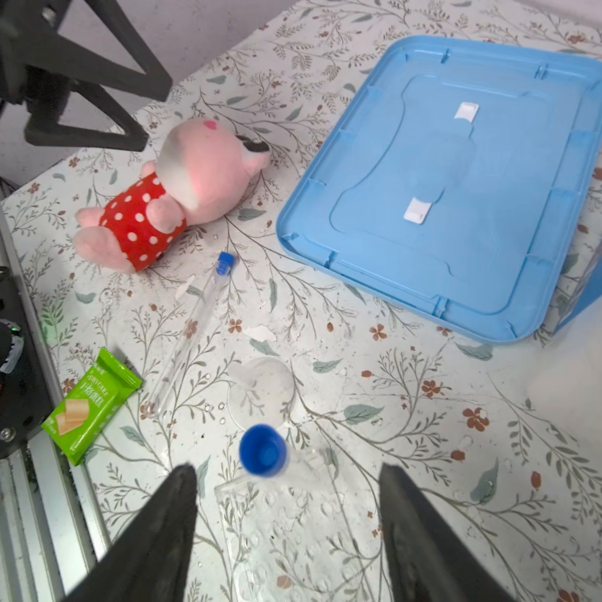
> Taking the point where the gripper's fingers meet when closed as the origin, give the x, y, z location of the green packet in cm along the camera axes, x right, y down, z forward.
(-18.5, 5.6, 20.0)
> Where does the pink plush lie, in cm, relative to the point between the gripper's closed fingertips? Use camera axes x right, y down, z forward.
(-9.1, -14.0, 21.7)
